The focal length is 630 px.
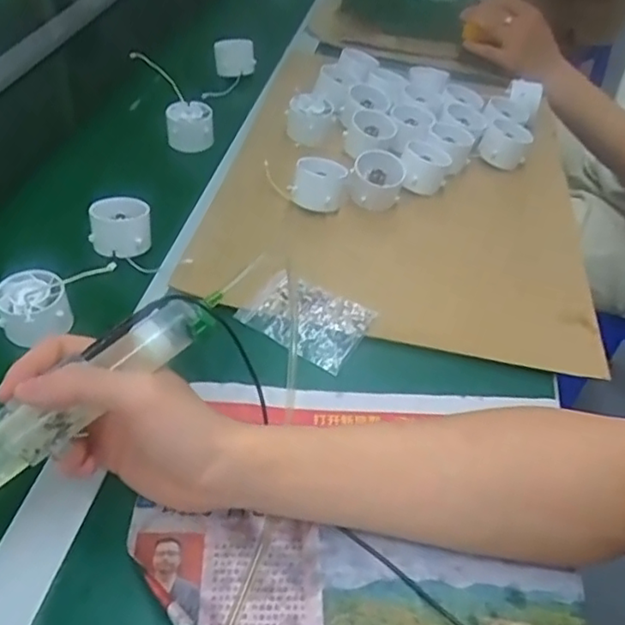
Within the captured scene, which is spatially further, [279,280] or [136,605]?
[279,280]

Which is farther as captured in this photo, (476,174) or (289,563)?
(476,174)

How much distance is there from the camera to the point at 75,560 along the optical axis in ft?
1.176

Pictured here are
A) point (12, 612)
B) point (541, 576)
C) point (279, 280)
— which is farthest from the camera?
point (279, 280)

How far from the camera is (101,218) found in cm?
53.5

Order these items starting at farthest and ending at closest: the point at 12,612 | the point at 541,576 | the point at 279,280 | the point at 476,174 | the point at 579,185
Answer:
the point at 579,185, the point at 476,174, the point at 279,280, the point at 541,576, the point at 12,612

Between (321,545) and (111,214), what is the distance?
33.7 centimetres

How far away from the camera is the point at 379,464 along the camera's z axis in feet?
1.155

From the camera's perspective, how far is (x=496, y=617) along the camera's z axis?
0.359m

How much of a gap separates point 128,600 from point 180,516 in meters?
0.053

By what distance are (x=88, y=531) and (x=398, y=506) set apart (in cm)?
18.3

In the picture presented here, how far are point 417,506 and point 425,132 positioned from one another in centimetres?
45.0

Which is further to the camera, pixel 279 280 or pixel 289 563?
pixel 279 280

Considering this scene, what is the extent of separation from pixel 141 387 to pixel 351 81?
560mm

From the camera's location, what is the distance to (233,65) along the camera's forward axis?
0.825 m

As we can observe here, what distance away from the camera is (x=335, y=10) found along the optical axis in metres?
0.976

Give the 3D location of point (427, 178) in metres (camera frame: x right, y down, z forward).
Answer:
(0.117, -0.137, 0.643)

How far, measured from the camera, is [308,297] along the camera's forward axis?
515 mm

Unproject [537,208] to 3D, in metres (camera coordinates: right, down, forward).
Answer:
(0.270, -0.125, 0.758)

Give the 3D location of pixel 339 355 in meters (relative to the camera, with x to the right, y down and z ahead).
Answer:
(0.021, 0.033, 0.481)

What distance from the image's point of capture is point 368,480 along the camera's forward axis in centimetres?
35.1

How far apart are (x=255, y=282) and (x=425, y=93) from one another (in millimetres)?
347

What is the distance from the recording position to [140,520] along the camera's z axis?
14.70 inches
